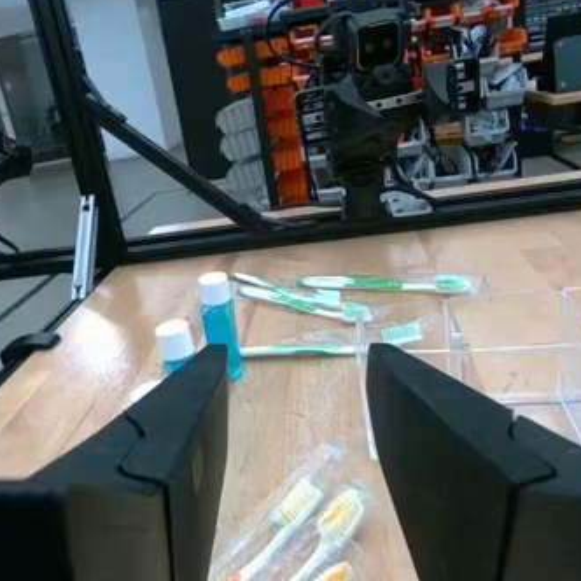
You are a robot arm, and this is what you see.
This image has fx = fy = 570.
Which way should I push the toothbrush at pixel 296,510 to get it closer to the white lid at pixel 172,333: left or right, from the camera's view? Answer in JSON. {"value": "left"}
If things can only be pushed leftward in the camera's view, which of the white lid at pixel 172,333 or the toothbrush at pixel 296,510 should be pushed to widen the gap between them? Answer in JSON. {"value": "the white lid"}
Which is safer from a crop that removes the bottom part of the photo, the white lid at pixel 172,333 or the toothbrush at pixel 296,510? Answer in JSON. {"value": "the white lid"}
